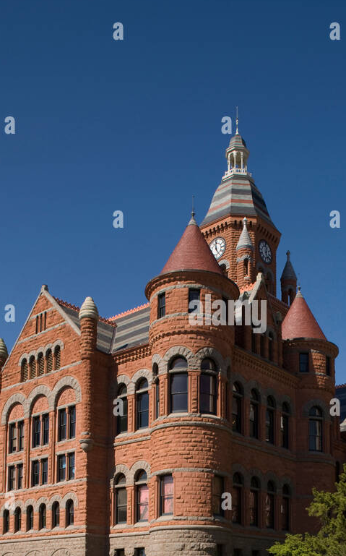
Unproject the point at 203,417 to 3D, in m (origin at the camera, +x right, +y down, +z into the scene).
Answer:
(1.70, 7.87, 46.78)

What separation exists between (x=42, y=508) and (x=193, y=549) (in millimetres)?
14750

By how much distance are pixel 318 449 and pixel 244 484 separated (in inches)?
378

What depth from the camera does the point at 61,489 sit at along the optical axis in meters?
53.6

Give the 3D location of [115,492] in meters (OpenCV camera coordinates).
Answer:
(-3.61, 13.43, 52.00)

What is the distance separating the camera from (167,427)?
1858 inches

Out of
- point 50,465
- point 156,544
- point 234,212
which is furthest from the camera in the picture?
point 234,212

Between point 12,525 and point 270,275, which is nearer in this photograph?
point 12,525

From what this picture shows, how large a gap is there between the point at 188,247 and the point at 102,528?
18280mm

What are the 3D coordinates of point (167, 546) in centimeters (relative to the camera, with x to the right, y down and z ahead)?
(-31, 1477, 4523)

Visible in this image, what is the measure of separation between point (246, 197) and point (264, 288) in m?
15.9

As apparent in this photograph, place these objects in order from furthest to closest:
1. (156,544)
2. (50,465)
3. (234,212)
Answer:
(234,212)
(50,465)
(156,544)

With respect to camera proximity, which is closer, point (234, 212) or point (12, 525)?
point (12, 525)

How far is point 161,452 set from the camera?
47.3 meters

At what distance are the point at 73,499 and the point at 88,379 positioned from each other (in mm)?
7682

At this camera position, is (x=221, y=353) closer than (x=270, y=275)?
Yes

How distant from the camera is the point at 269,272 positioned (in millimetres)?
72708

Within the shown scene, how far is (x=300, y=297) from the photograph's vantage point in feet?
207

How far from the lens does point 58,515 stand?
5379 centimetres

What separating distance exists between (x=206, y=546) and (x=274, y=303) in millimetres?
30388

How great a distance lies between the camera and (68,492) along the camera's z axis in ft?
174

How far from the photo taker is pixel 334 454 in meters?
63.0

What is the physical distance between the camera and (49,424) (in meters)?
56.3
